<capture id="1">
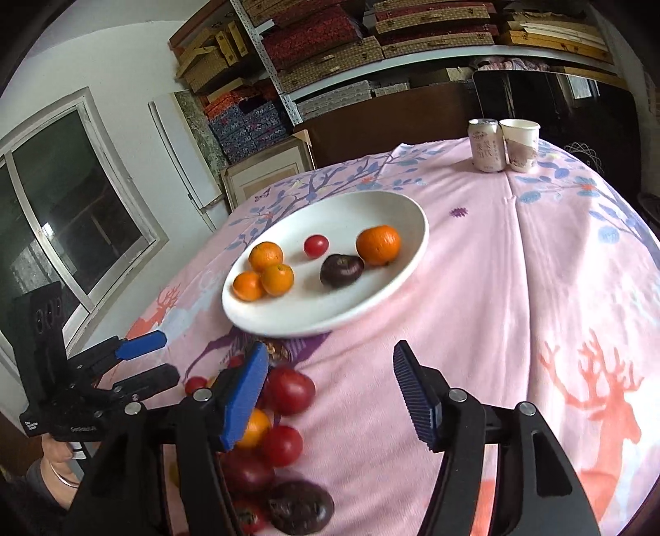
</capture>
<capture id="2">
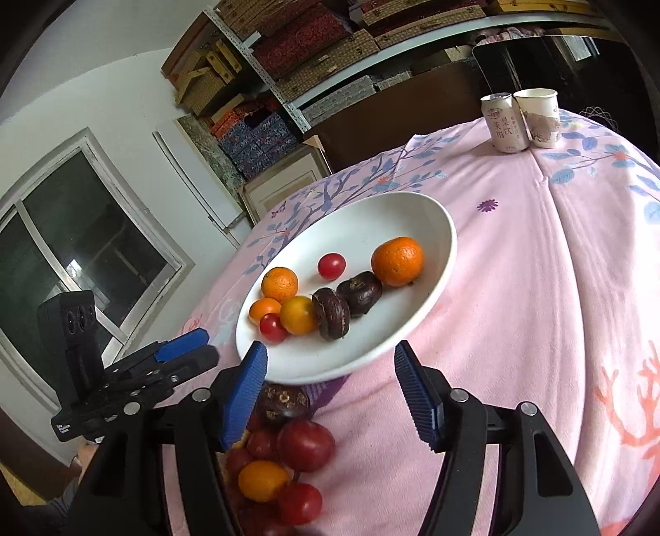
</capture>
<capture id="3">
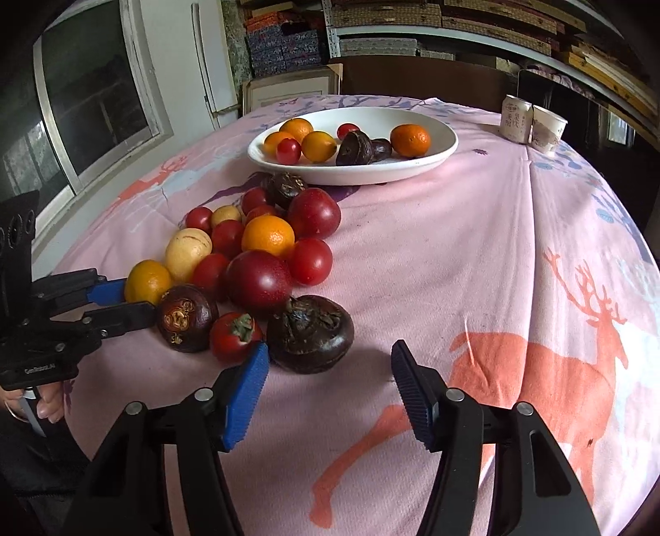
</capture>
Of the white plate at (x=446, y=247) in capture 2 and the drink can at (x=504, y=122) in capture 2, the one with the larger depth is the drink can.
